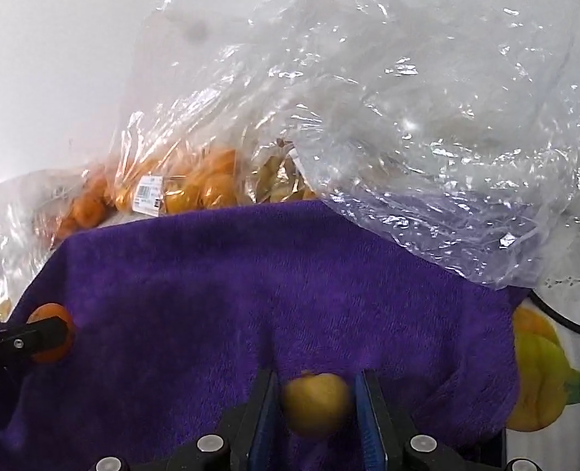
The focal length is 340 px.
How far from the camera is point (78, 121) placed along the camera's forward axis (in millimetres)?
413

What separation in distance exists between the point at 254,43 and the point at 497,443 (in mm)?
315

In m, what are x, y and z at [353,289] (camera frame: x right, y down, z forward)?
(0.032, 0.027, 0.167)

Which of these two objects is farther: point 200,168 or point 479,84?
point 200,168

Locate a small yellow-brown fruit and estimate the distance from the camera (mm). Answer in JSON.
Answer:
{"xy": [317, 403], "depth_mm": 106}

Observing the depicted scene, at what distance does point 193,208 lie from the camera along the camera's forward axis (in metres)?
0.277

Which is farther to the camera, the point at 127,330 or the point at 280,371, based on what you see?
the point at 127,330

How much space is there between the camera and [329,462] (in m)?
0.104

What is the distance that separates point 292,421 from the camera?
109 mm

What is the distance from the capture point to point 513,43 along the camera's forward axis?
0.107m

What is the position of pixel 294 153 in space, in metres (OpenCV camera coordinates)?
(0.003, -0.056, 0.226)

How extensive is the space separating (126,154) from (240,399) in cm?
30.9

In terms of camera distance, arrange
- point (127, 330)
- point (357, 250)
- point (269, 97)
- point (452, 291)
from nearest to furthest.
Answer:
point (452, 291) < point (357, 250) < point (127, 330) < point (269, 97)

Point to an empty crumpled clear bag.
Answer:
[420,112]

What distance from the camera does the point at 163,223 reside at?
22.7cm

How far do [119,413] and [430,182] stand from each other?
8.12 inches

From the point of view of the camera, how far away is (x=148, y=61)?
28.8 cm

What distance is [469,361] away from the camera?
101 mm

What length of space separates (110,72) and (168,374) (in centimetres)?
38.6
